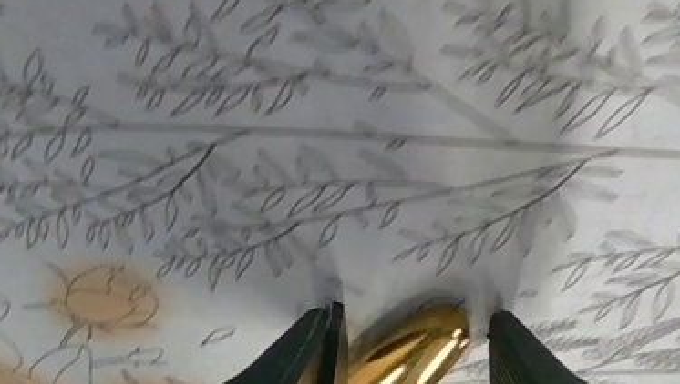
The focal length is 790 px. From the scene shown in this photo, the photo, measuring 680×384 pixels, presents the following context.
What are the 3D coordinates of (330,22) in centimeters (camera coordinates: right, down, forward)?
(-0.1, -2.4, 11.2)

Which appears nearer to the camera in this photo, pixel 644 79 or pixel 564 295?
pixel 644 79

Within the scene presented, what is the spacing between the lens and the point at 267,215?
0.446ft

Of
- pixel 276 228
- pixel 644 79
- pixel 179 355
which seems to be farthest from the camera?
pixel 179 355

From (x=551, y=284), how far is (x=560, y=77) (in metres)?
0.043

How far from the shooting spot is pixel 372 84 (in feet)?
0.384

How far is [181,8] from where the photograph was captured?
0.113 metres

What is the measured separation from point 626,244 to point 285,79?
0.064m

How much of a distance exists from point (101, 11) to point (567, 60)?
6.7 centimetres

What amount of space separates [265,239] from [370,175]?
0.024m

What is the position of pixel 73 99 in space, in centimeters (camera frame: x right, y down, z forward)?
(-4.0, -1.4, 12.5)

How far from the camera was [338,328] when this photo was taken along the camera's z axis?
0.144m

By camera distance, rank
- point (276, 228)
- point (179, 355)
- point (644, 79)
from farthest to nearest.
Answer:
point (179, 355) > point (276, 228) > point (644, 79)

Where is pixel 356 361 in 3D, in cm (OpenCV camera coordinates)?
(0.4, 3.4, 15.6)

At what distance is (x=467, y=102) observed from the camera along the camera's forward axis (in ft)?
0.383

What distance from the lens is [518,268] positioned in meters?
0.137

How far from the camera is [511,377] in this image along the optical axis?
10.8cm

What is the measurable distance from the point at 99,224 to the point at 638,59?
94 mm

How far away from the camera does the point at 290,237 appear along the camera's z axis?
139 mm

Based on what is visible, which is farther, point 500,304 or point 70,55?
point 500,304

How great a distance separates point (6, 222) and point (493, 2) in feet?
0.306

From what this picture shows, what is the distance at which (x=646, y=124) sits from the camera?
0.115m
